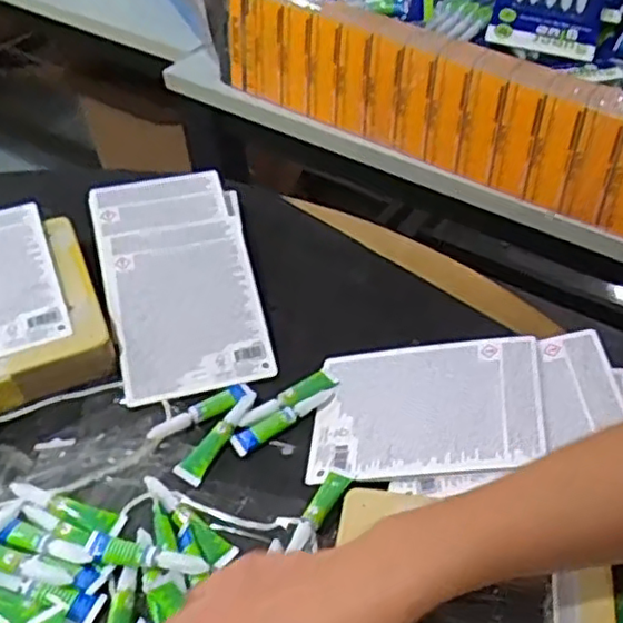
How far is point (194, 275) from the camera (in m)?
0.623
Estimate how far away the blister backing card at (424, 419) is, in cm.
54.4
